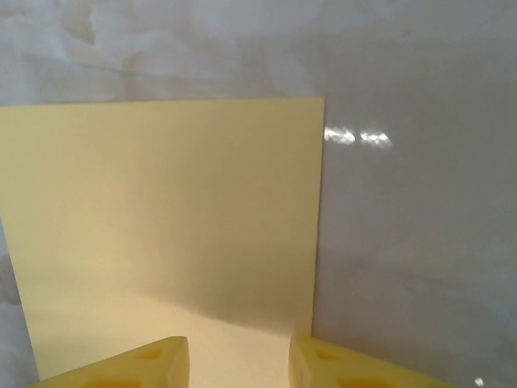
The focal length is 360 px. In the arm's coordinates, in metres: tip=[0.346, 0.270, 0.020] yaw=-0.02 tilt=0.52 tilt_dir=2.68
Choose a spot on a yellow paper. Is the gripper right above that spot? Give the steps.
Yellow paper: pixel (159, 220)
Where the gripper would land: (259, 330)
Offset right in the picture: about -0.033 m
Offset up in the picture: about 0.029 m
Picture right, in the arm's axes = (cos(yaw), sin(yaw)) = (cos(-0.02), sin(-0.02)) = (1.000, -0.020)
Picture up, in the arm's axes = (-sin(yaw), cos(yaw)) = (0.020, 1.000)
Move = offset right * picture right + offset up * picture up = -0.033 * (1.000, -0.020) + 0.029 * (0.020, 1.000) = (-0.032, 0.030) m
Target = tip + move = (0.346, 0.270) + (-0.032, 0.030) = (0.314, 0.300) m
Length of the move = sqrt((-0.032)^2 + 0.030^2) = 0.044 m
Lined up (within 0.02 m)? 0.044 >= 0.02, so no
